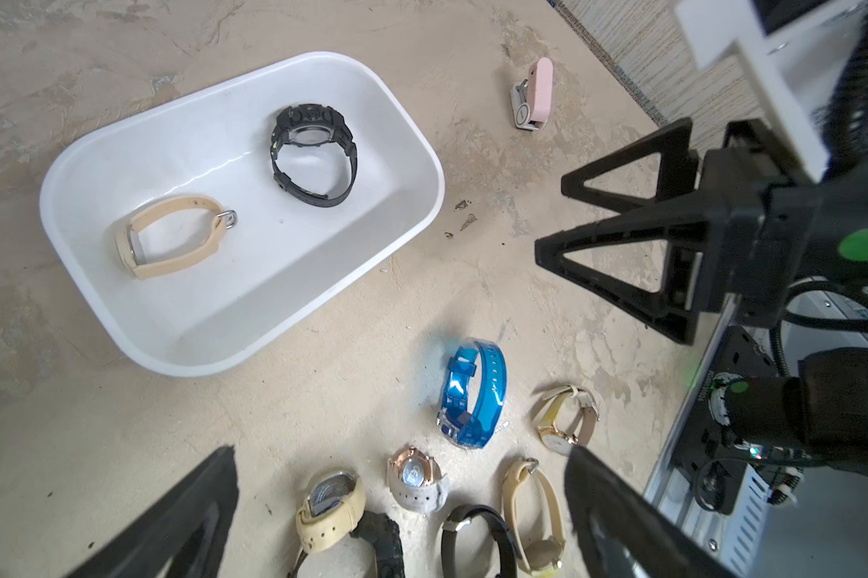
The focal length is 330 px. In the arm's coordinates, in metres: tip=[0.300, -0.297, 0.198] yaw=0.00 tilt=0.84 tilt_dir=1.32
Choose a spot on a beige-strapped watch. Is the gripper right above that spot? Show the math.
Beige-strapped watch: pixel (543, 556)
Where the gripper would land: (341, 421)
Offset right in the image ~ 0.155 m
Offset up in the image ~ -0.090 m
Image right, in the arm's axes = (cos(yaw), sin(yaw)) = (cos(0.00), sin(0.00)) = (1.000, 0.000)
Image up, in the arm's axes = (-sin(yaw), cos(yaw)) = (0.000, 1.000)
Move = offset right * image right + offset up * image up = 0.155 * (1.000, 0.000) + (-0.090) * (0.000, 1.000) = (0.155, -0.090) m
Goal = tip + move = (0.300, -0.297) + (0.155, -0.090) = (0.455, -0.387) m
Length of the move = sqrt(0.155**2 + (-0.090)**2) = 0.179 m
Lined up (within 0.02 m)? 0.179 >= 0.02, so no
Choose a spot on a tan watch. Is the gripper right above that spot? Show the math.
Tan watch: pixel (145, 270)
Where the gripper would land: (341, 421)
Offset right in the image ~ -0.138 m
Offset up in the image ~ 0.092 m
Image right, in the arm's axes = (cos(yaw), sin(yaw)) = (cos(0.00), sin(0.00)) = (1.000, 0.000)
Image up, in the arm's axes = (-sin(yaw), cos(yaw)) = (0.000, 1.000)
Move = offset right * image right + offset up * image up = -0.138 * (1.000, 0.000) + 0.092 * (0.000, 1.000) = (-0.138, 0.092) m
Goal = tip + move = (0.300, -0.297) + (-0.138, 0.092) = (0.162, -0.205) m
Length of the move = sqrt((-0.138)**2 + 0.092**2) = 0.166 m
Lined up (within 0.02 m)? 0.166 >= 0.02, so no
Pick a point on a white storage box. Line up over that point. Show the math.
White storage box: pixel (192, 320)
Where the gripper would land: (341, 421)
Offset right in the image ~ -0.112 m
Offset up in the image ~ 0.067 m
Image right, in the arm's axes = (cos(yaw), sin(yaw)) = (cos(0.00), sin(0.00)) = (1.000, 0.000)
Image up, in the arm's axes = (-sin(yaw), cos(yaw)) = (0.000, 1.000)
Move = offset right * image right + offset up * image up = -0.112 * (1.000, 0.000) + 0.067 * (0.000, 1.000) = (-0.112, 0.067) m
Goal = tip + move = (0.300, -0.297) + (-0.112, 0.067) = (0.188, -0.230) m
Length of the move = sqrt((-0.112)**2 + 0.067**2) = 0.131 m
Lined up already (within 0.02 m)? 0.131 >= 0.02, so no
